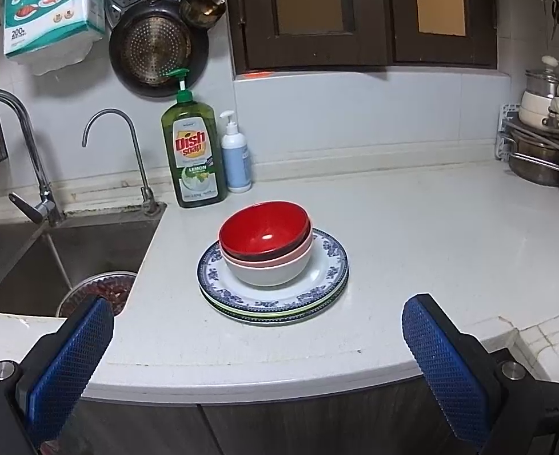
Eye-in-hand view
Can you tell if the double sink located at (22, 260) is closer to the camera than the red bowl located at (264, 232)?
No

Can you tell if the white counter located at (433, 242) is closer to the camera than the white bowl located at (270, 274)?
No

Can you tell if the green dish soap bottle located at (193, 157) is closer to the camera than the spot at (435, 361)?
No

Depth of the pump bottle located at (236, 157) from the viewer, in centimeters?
~68.4 centimeters

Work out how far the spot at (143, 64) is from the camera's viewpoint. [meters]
~0.588 meters

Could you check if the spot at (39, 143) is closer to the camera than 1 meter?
Yes

